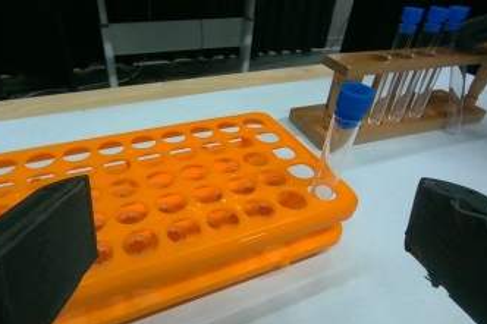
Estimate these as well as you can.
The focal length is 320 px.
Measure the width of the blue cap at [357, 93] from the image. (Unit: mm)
~14 millimeters
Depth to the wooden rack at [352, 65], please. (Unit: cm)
~27.4 centimeters
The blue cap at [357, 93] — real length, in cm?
~2.2 centimeters
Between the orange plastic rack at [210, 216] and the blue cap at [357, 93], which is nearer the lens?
The blue cap
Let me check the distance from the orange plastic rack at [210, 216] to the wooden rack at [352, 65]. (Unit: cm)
~19.4 centimeters
